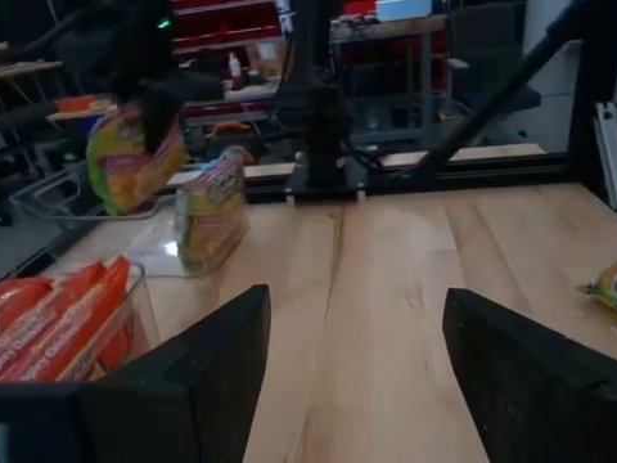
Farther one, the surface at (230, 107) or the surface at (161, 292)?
the surface at (230, 107)
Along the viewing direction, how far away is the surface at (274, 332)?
39 centimetres
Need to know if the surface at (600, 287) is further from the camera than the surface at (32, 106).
no
